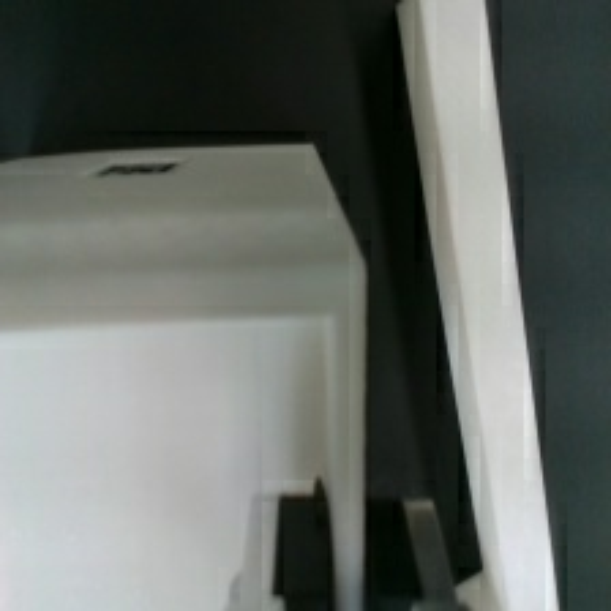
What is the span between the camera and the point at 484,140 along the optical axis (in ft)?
0.481

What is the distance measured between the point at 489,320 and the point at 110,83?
151 millimetres

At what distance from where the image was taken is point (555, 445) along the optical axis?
0.646 ft

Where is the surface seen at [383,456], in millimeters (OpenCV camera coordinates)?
(33, 40, 195)

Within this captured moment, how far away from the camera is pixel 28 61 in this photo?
0.539ft

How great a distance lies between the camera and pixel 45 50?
0.164 m

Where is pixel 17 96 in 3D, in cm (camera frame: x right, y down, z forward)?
(-11.3, -4.4, 16.6)

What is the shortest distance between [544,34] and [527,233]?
0.045 metres

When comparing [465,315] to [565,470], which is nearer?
[465,315]

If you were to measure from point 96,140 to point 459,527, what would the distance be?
0.601 feet

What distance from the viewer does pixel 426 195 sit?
0.177 m

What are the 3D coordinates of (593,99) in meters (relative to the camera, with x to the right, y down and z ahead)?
(0.115, -0.046, 0.175)

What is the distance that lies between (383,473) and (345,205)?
0.072 meters

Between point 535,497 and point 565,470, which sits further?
point 565,470

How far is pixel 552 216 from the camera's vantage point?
0.182 m

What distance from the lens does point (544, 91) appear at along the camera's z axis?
0.174 m

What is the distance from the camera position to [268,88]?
16.9 cm

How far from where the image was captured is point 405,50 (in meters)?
0.167

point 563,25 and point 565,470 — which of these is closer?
point 563,25

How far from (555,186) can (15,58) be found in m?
0.216

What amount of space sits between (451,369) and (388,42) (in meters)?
0.083
